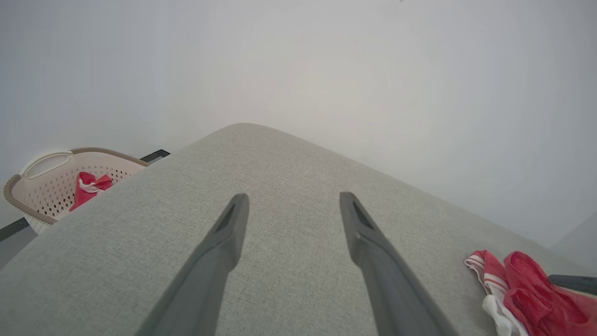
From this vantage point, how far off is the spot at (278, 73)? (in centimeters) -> Around 64 centimeters.
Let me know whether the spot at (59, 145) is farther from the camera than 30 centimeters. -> Yes.
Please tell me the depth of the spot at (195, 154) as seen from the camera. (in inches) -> Around 14 inches.
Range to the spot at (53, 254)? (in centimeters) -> Around 19 centimeters.
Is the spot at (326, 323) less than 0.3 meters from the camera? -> Yes.
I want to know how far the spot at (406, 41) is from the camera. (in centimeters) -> Around 51 centimeters.
